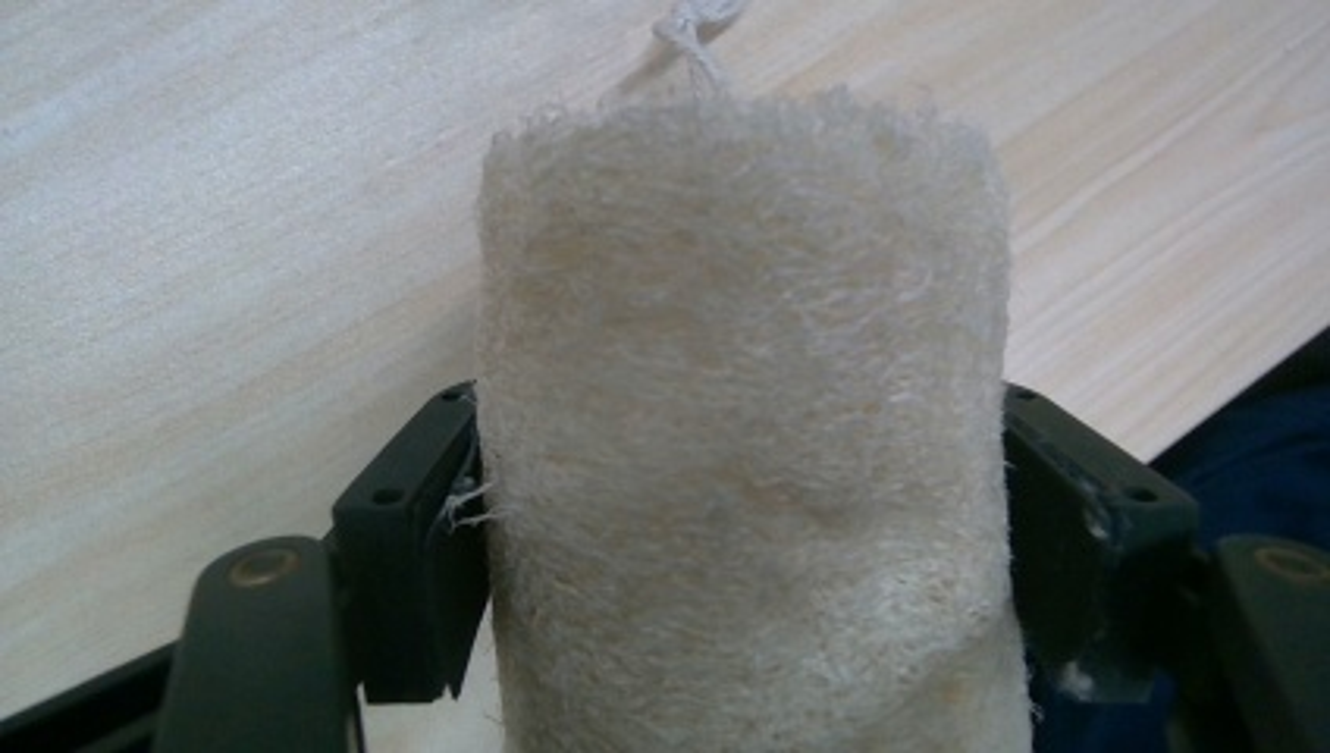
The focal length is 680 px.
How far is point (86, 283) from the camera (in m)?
0.116
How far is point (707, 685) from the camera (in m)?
0.066
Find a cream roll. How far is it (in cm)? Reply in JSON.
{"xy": [748, 456], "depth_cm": 6.5}
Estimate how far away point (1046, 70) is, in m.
0.166
